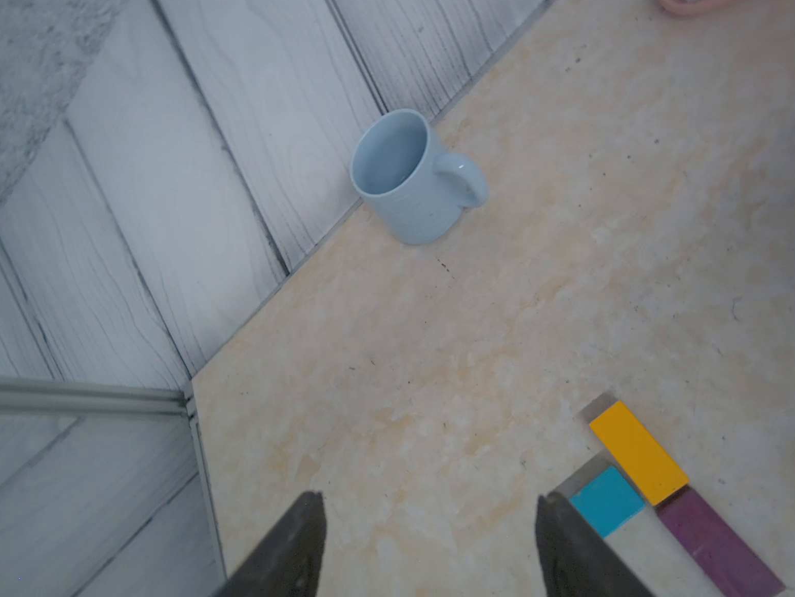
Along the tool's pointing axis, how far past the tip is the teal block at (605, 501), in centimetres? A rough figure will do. 9 cm ahead.
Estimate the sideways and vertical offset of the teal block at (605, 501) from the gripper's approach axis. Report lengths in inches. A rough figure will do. The sideways and vertical offset from the gripper's axis to the teal block at (605, 501) is 5 in to the right and 5 in down.
